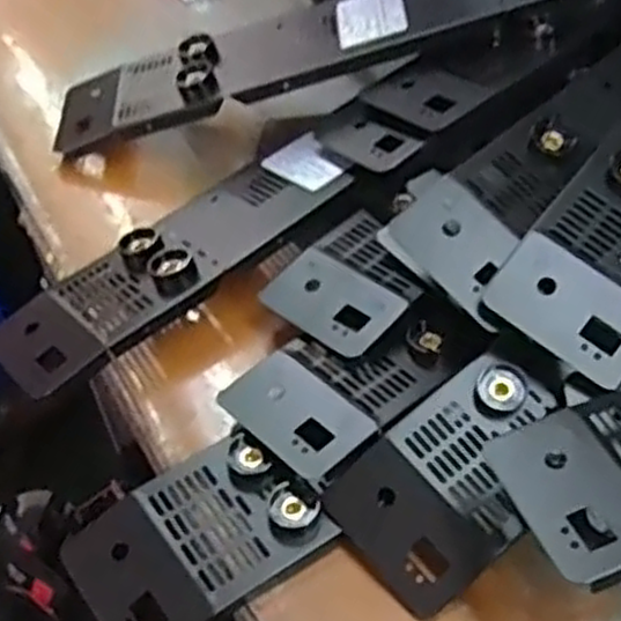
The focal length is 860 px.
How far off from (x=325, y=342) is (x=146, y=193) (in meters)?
0.282

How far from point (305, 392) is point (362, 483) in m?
0.073

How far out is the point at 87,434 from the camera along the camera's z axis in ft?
4.606

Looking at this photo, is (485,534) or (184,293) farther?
(184,293)

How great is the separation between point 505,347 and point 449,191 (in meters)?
0.104

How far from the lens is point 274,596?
0.475 meters

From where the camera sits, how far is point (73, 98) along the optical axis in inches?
30.53

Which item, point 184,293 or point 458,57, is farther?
point 458,57

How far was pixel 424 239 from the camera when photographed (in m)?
0.551

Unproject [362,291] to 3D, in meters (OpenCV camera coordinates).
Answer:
(0.035, -0.011, 0.574)

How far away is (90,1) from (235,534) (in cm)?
62.7

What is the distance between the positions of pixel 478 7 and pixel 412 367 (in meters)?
0.295

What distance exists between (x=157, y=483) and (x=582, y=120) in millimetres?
356

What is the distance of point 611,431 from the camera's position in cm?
43.0

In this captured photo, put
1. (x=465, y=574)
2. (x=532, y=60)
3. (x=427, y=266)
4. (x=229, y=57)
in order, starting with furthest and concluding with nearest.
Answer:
(x=229, y=57) → (x=532, y=60) → (x=427, y=266) → (x=465, y=574)

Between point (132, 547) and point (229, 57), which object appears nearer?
point (132, 547)

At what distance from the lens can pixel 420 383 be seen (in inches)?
20.89

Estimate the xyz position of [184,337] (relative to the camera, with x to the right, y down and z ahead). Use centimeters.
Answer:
(-9.1, 2.1, 63.8)

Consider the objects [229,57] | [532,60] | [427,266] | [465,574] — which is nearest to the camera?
[465,574]

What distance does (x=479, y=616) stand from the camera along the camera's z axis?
0.477 meters

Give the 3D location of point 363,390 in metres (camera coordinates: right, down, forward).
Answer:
(0.033, 0.050, 0.529)

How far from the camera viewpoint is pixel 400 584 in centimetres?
47.1

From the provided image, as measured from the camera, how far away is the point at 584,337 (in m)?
0.488
